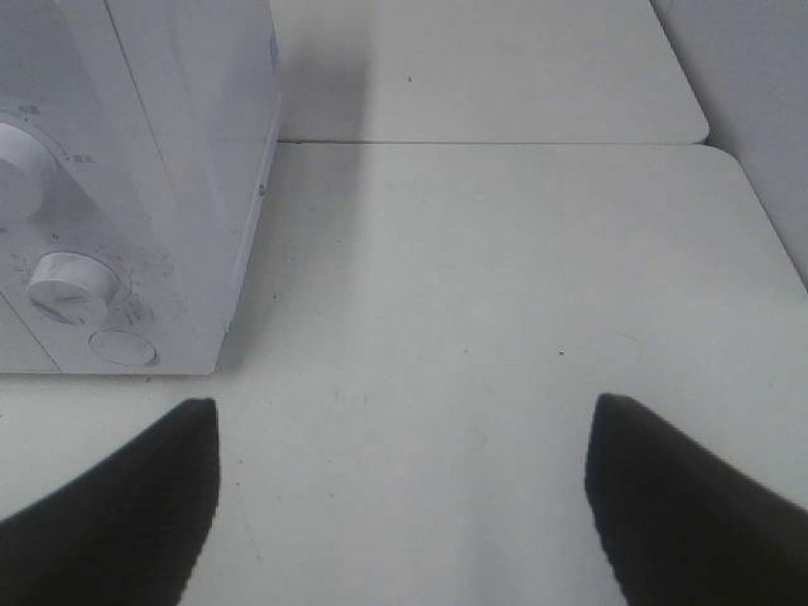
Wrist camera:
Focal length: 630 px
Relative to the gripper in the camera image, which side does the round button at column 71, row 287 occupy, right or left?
Left

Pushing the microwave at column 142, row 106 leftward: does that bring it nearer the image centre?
No

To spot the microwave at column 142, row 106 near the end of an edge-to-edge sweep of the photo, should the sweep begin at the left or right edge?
Right

